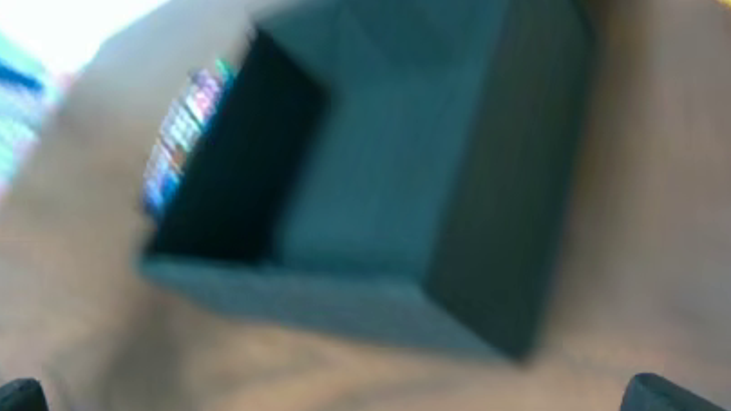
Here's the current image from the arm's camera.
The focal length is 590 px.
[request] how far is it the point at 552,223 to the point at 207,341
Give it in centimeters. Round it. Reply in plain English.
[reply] distance from the point at 552,223 to the point at 207,341 is roughly 23 centimetres
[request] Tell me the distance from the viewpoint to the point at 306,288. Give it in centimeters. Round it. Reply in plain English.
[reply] Judging by eye, the point at 306,288 is 22 centimetres from the camera.
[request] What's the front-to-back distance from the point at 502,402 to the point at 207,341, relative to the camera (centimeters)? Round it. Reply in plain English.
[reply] The front-to-back separation from the point at 502,402 back to the point at 207,341 is 14 centimetres.
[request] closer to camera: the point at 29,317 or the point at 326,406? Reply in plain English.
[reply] In the depth comparison of the point at 29,317 and the point at 326,406, the closer one is the point at 326,406.
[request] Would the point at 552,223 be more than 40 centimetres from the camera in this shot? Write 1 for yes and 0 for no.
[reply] 0
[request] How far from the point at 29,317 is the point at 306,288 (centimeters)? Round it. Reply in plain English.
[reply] The segment joining the point at 306,288 and the point at 29,317 has a length of 48 centimetres.
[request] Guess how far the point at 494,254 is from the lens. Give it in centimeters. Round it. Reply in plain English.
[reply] The depth of the point at 494,254 is 22 centimetres.
